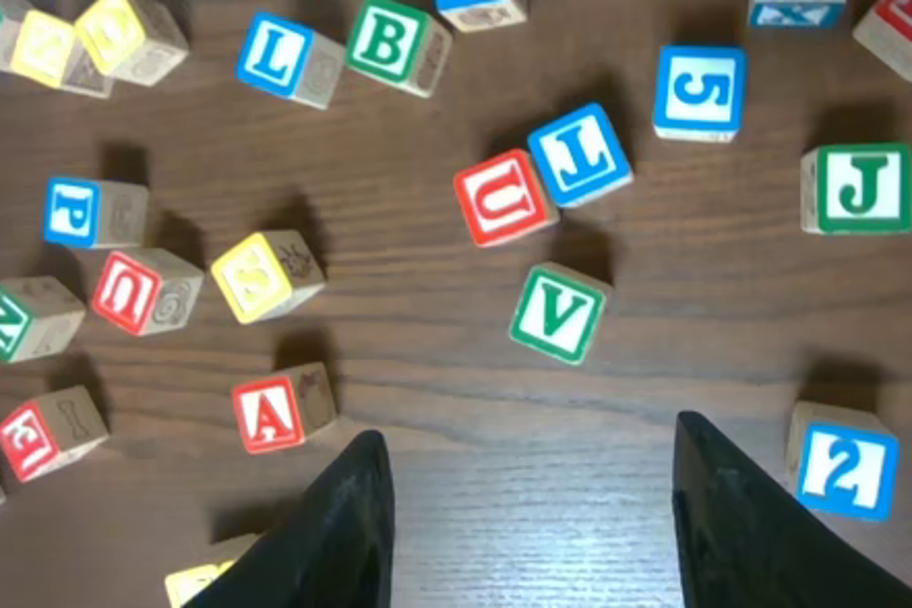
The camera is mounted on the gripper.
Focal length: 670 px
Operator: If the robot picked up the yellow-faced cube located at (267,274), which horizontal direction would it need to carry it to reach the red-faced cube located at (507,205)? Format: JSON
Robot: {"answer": "right"}
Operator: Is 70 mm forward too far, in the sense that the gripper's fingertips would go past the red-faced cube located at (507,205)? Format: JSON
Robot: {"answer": false}
